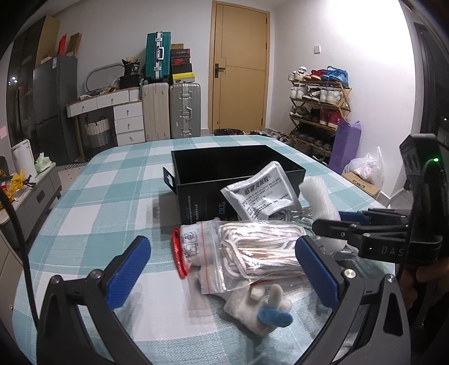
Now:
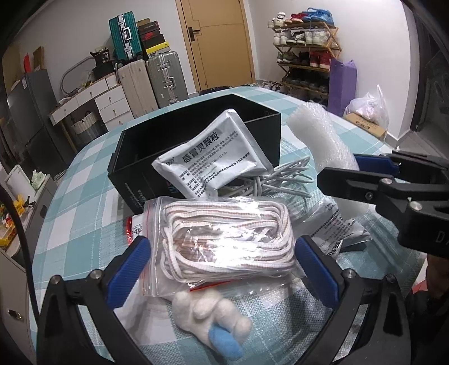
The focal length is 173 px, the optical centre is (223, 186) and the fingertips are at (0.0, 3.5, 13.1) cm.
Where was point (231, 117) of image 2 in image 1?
[277, 167]
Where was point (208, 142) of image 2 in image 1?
[261, 182]
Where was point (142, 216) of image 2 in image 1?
[194, 226]
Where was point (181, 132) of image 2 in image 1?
[230, 167]
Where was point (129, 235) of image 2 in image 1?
[175, 240]
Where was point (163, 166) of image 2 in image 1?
[230, 194]
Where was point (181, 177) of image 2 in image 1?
[243, 204]
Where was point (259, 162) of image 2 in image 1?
[293, 201]
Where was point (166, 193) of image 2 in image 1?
[216, 214]
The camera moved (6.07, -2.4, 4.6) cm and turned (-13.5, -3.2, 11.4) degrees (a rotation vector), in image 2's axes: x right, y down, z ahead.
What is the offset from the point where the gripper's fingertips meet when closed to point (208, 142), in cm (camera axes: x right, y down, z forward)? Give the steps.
Same point in image 1: (261, 182)
Lens distortion: small
Without the rotation = (261, 182) rotated by (13.5, 3.2, -11.4) degrees = (267, 131)
Disparity in x = 267 − 208 = 59 px
Pixels from centre = 267 − 223 = 44 px
Depth = (focal length × move right − pixels from centre × move ahead) / disparity = (173 × 6.07 − 44 × 4.6) / 59 = (1050.11 − 202.4) / 59 = 847.71 / 59 = 14.4 cm
Right of the camera = (x − centre x) × depth / focal length = (208 − 223) × 14.4 / 173 = -1.2 cm
Down from the camera = (y − centre y) × depth / focal length = (142 − 186) × 14.4 / 173 = -3.7 cm
From the fingertips = (right, down, depth) − fingertips = (-1.2, -3.7, 14.4) − (0.0, 3.5, 13.1) = (-1.2, -7.2, 1.3) cm
Would closing now pinch that exact spot? no
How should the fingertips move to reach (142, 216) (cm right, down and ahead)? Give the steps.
Same point in image 1: (194, 226)
Lens distortion: too large to triangulate
Depth ≈ 15.3 cm
Right of the camera ≈ -7.9 cm
Down from the camera ≈ 2.8 cm
From the fingertips = (right, down, depth) − fingertips = (-7.9, 2.8, 15.3) − (0.0, 3.5, 13.1) = (-7.9, -0.7, 2.2) cm
Would closing now pinch that exact spot? no
